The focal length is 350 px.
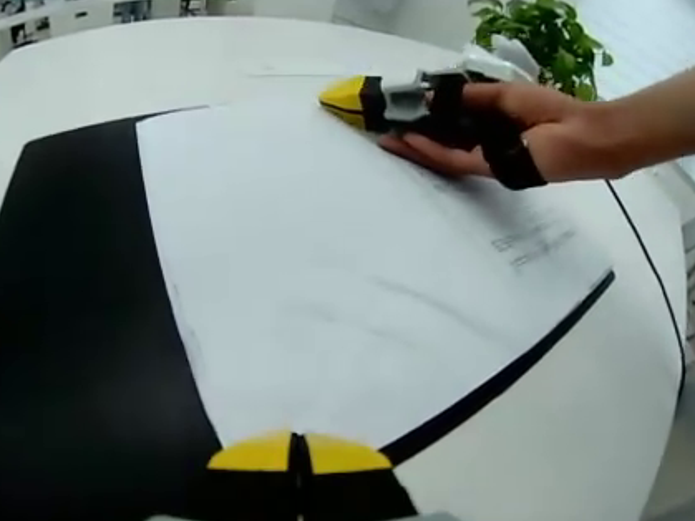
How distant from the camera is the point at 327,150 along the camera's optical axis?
0.876 ft

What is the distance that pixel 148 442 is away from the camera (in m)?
0.10

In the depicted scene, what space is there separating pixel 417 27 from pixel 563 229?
3005 mm

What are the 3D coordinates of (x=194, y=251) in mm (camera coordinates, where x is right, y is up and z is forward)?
(-77, 5, 166)

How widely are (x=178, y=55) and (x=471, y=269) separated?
1.633 feet

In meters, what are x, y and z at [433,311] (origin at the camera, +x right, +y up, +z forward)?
(0.045, -0.026, 0.176)

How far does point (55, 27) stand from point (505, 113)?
2.31 metres

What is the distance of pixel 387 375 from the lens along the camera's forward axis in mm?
144

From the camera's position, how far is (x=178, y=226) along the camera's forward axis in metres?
0.17

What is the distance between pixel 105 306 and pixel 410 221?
0.18 meters

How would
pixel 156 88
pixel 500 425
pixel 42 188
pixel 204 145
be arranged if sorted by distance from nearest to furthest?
pixel 500 425 → pixel 42 188 → pixel 204 145 → pixel 156 88

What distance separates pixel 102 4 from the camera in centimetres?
122.4

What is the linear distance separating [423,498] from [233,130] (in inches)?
10.98

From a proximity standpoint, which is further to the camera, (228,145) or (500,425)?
(228,145)

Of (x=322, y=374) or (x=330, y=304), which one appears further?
(x=330, y=304)

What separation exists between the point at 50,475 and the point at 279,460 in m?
0.09

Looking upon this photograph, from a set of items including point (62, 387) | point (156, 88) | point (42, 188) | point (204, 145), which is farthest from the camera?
point (156, 88)

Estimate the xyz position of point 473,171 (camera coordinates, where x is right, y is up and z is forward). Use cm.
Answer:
(10.2, 7.1, 26.2)

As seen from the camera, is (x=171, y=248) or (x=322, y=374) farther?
(x=171, y=248)

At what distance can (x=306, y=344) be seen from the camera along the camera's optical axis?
0.15 metres

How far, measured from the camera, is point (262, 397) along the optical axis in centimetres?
12.4

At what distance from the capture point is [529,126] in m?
0.22

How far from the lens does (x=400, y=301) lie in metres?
0.17
